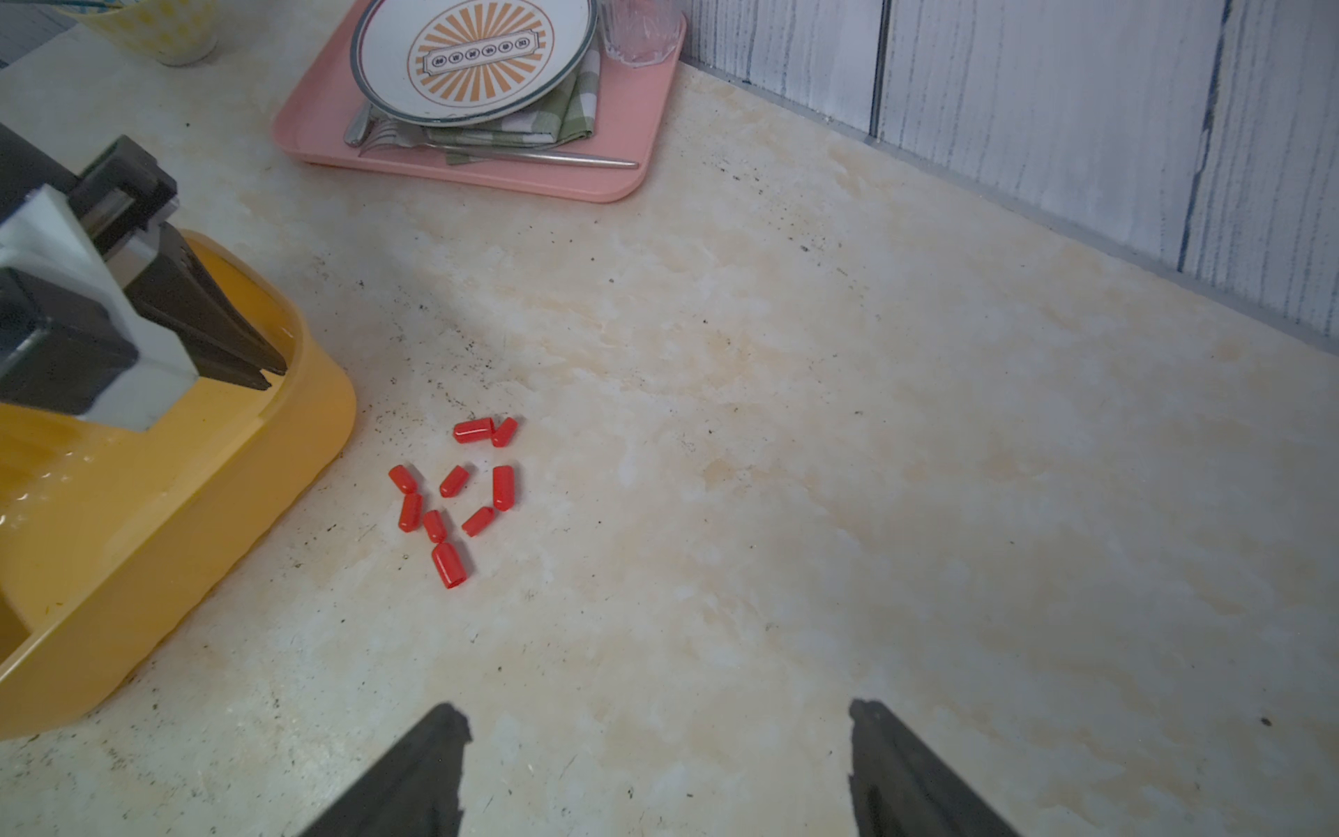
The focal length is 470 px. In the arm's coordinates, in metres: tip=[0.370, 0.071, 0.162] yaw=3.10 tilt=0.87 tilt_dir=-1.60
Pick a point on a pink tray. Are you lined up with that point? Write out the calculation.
Pink tray: at (639, 109)
Spot straight below the gripper: (670, 678)
Error right in the image ~ -0.024 m
Error up in the image ~ 0.388 m
Image right, in the arm's axes = (cos(yaw), sin(yaw)) = (cos(3.10), sin(3.10)) = (-0.999, 0.042)
Image up, in the arm's axes = (-sin(yaw), cos(yaw)) = (-0.042, -0.999)
Move = error right * image right + error up * image up = -0.024 * (-0.999, 0.042) + 0.388 * (-0.042, -0.999) = (0.008, -0.389) m
Target = tip + move = (0.370, 0.071) + (0.008, -0.389) = (0.378, -0.318) m
Distance to move = sqrt(0.008**2 + (-0.389)**2) = 0.389 m
Lined up (within 0.02 m)? 0.389 >= 0.02, so no
